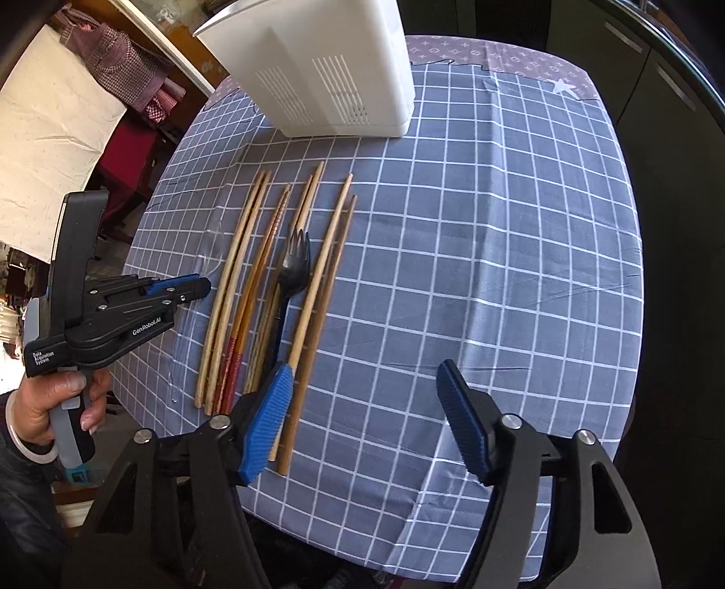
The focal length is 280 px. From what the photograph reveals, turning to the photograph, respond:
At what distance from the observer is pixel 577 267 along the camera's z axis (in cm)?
15.5

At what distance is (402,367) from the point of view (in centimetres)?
17.8

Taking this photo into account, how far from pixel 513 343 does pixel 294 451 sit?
174 millimetres

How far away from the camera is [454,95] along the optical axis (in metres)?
0.209

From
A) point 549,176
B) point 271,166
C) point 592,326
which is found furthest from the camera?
point 271,166

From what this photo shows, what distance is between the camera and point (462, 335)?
6.73 inches

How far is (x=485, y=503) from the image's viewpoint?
0.141 metres

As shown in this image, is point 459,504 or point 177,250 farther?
point 177,250

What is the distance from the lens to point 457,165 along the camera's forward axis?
7.66 inches

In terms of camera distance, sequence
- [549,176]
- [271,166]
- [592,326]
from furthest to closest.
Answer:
[271,166] > [549,176] > [592,326]

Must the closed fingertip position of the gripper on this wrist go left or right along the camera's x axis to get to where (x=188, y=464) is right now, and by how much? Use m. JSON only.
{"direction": "left", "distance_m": 0.049}

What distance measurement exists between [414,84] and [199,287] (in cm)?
29.2

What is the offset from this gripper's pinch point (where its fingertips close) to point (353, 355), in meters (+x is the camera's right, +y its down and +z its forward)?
(-0.006, 0.002, 0.059)

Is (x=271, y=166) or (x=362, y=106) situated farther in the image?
(x=271, y=166)

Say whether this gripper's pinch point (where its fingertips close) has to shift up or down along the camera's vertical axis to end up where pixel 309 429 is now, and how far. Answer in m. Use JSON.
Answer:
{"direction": "down", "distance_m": 0.059}

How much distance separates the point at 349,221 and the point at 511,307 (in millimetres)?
133

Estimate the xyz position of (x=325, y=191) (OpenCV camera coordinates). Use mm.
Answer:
(-29, -90, 221)

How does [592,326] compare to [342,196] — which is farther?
[342,196]

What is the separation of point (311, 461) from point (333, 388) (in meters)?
0.062

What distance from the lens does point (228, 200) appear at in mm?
254

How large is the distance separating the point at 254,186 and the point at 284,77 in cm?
11.2

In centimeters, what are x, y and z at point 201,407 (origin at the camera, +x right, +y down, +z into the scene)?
(-14.8, 10.1, 21.6)

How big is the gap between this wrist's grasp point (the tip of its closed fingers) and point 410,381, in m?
0.058

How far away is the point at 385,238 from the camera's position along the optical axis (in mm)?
199

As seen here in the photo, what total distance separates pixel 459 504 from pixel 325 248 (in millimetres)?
212

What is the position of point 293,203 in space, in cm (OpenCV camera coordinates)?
(-5.8, -8.3, 22.8)

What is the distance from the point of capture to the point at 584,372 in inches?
5.56
